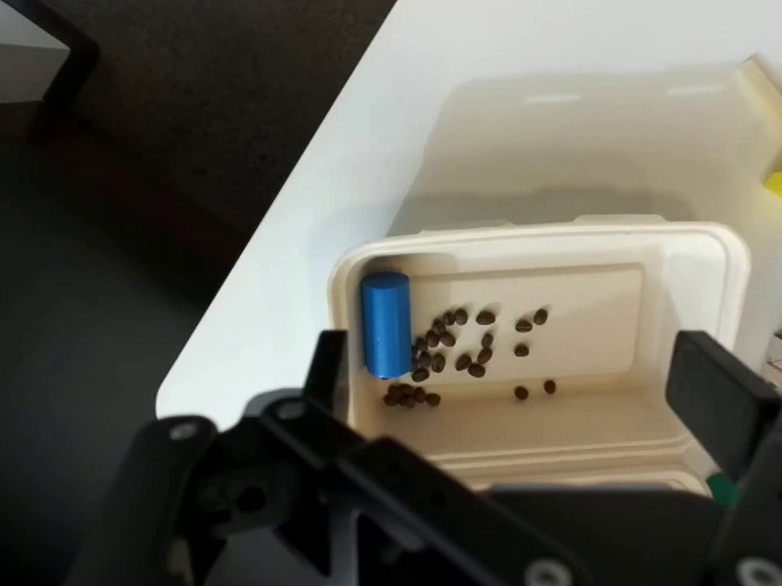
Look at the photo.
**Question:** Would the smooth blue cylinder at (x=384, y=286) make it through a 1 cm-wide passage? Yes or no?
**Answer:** No.

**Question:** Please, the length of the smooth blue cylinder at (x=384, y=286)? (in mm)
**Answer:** 65 mm.

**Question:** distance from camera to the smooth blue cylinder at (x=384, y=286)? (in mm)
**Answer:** 352 mm.

